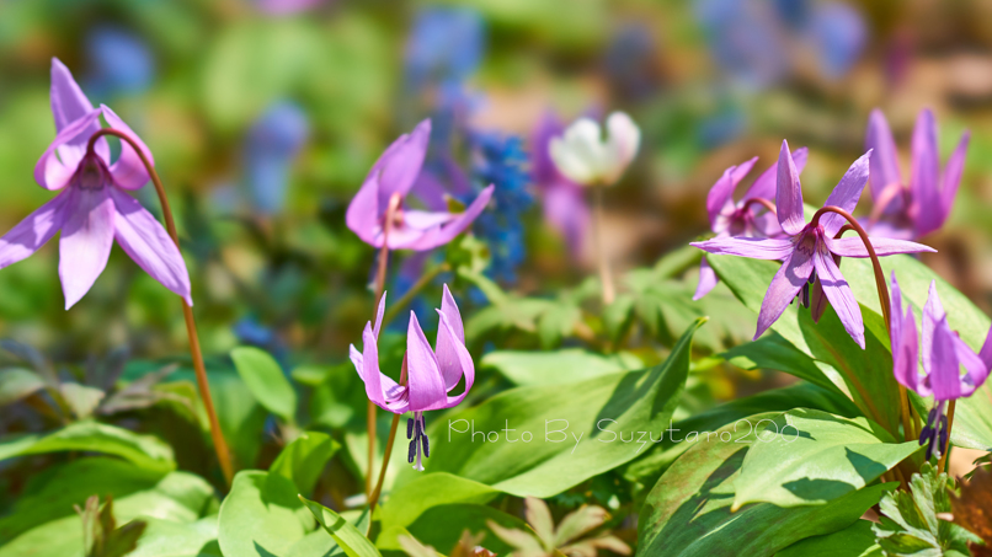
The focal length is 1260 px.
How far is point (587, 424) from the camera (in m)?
0.348
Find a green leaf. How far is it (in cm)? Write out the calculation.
Position in the image: (561, 429)
Endpoints: (427, 470), (682, 389)
Size in pixels = √((682 - 427)² + (470 - 389)²) = 268 px
Physical size ≈ 7.4 cm
Depth = focal length · physical size / size in pixels = 1260 · 7.4 / 268 = 34.8 cm
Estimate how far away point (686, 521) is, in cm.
31.2
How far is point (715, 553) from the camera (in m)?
0.303
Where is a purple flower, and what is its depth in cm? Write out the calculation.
Position in the image: (90, 203)
Endpoints: (54, 59), (100, 273)
Size in pixels = √((100 - 54)² + (273 - 59)²) = 219 px
Physical size ≈ 5.4 cm
Depth = focal length · physical size / size in pixels = 1260 · 5.4 / 219 = 31.1 cm
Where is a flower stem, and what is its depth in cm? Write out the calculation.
Position in the image: (188, 312)
Endpoints: (126, 133), (232, 486)
Size in pixels = √((232 - 126)² + (486 - 133)²) = 369 px
Physical size ≈ 10.6 cm
Depth = focal length · physical size / size in pixels = 1260 · 10.6 / 369 = 36.2 cm
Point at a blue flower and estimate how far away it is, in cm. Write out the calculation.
Position in the image: (506, 201)
Endpoints: (497, 132), (507, 282)
Size in pixels = √((507 - 497)² + (282 - 132)²) = 150 px
Physical size ≈ 5.0 cm
Depth = focal length · physical size / size in pixels = 1260 · 5.0 / 150 = 42.0 cm
